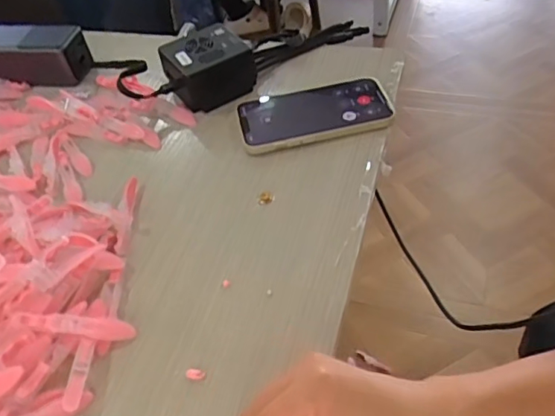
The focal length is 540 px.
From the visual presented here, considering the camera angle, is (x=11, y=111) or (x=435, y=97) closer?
(x=11, y=111)

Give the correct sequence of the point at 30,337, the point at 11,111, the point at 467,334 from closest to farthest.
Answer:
the point at 30,337
the point at 11,111
the point at 467,334

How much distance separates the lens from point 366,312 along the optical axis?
120.1cm

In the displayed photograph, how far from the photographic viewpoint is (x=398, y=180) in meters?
1.486

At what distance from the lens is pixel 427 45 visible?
198.3cm

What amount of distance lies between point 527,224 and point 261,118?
1073 millimetres

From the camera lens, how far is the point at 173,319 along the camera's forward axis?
0.391 meters

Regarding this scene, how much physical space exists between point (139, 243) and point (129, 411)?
0.460 feet

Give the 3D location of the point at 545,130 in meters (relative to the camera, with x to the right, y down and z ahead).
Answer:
(0.795, -0.230, 1.562)

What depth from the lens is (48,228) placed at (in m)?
0.435

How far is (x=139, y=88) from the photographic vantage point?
1.879 feet

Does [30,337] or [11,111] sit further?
[11,111]

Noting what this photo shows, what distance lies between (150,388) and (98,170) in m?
0.226

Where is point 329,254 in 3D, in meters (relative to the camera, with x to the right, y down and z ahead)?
(0.041, 0.037, 0.421)

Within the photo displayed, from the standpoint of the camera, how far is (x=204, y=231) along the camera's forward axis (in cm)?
44.5

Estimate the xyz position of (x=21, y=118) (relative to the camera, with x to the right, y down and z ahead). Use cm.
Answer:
(-26.1, -9.1, 55.2)

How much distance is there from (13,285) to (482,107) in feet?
5.142

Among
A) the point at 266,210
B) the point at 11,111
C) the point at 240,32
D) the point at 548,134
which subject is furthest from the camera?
the point at 240,32

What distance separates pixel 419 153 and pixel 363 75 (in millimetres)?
1057

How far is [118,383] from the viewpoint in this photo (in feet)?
1.194

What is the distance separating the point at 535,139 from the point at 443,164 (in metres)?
0.287

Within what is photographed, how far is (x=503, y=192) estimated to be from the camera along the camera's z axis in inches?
56.00

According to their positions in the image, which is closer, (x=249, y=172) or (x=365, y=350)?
(x=249, y=172)
